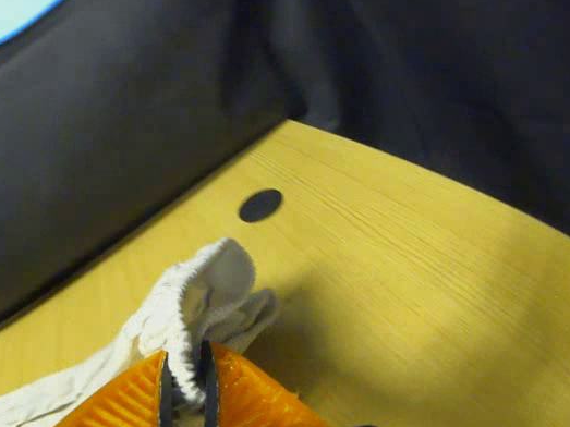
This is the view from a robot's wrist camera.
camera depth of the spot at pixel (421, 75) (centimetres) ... 52
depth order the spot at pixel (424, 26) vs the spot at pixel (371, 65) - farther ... spot at pixel (371, 65)
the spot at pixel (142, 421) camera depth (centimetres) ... 8
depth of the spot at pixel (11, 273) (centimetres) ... 36
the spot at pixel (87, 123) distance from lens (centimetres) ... 35
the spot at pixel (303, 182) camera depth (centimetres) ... 41
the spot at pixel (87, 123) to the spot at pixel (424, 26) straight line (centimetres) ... 52
